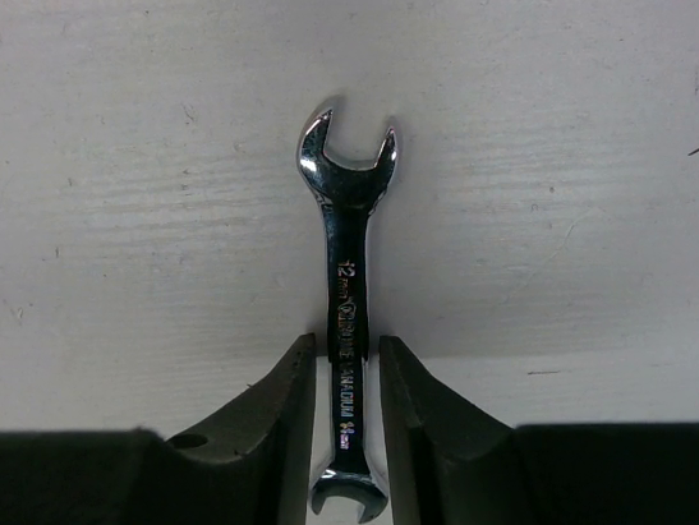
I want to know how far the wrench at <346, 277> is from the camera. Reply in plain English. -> The wrench at <346, 277> sits about 132 mm away.
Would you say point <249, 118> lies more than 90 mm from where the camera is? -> yes
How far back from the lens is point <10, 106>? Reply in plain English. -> 118 mm, roughly.
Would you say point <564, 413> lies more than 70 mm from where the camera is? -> yes
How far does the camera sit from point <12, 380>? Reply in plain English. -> Point <12, 380> sits about 160 mm away.
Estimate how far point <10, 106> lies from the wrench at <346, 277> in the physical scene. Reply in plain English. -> approx 90 mm
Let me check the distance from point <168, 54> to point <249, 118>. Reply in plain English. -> It's about 22 mm.
